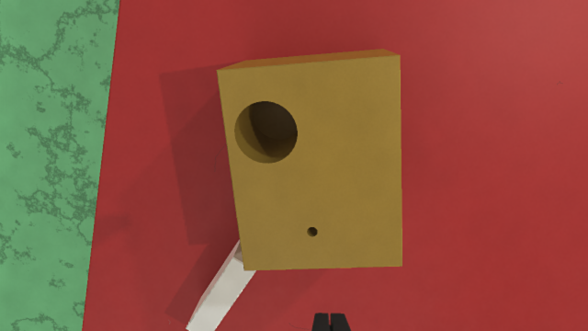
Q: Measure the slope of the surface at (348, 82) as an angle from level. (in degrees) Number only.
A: 0
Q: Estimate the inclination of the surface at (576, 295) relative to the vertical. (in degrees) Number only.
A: 90
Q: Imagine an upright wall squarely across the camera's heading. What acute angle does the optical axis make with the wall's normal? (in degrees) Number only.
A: 72
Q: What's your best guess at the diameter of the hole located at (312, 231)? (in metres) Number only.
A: 0.006
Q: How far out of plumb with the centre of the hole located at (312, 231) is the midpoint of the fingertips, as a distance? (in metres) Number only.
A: 0.024
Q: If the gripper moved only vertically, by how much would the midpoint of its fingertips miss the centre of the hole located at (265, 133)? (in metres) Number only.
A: 0.048
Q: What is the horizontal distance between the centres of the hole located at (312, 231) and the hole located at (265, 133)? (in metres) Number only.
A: 0.060
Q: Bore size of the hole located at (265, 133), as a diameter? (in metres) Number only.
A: 0.033
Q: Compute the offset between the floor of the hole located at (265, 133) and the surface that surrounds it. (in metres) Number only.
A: 0.052
